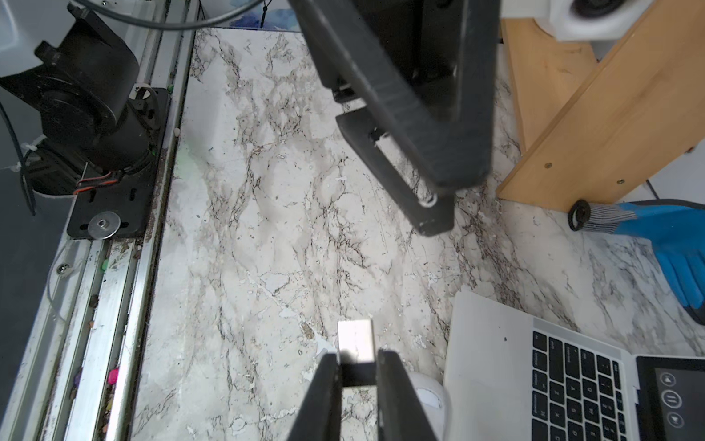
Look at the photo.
The laptop located at column 489, row 353 sits 13.0 inches from the camera.
Weighing the receiver located at column 354, row 340 against the surface at column 541, row 372 for camera distance, the nearer is the receiver located at column 354, row 340.
From the viewpoint of this photo, the surface at column 326, row 216 is 14.6 inches away.
Of the surface at column 211, row 440 and the surface at column 626, row 141, nearest the camera position is the surface at column 211, row 440.
From the camera, the surface at column 212, row 337 is more distant than the surface at column 35, row 45 by 4.0 inches.
Along the camera's viewing axis, the surface at column 44, row 381 is 10.5 inches out.
The surface at column 326, row 216 and the receiver located at column 354, row 340 sit about 10.8 inches from each other.
